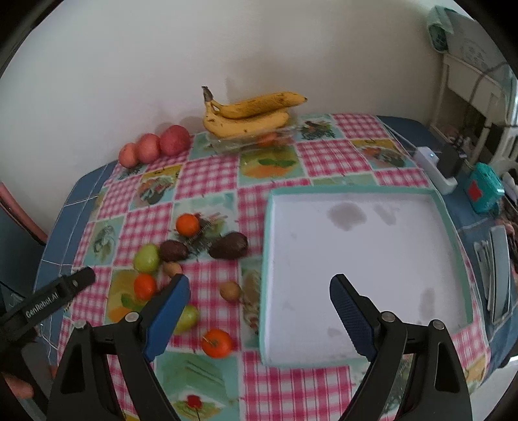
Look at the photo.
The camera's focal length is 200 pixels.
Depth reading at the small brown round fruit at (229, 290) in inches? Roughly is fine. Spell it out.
nine inches
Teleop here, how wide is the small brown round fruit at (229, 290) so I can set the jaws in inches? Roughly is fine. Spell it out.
one inch
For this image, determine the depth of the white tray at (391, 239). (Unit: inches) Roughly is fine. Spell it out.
nine inches
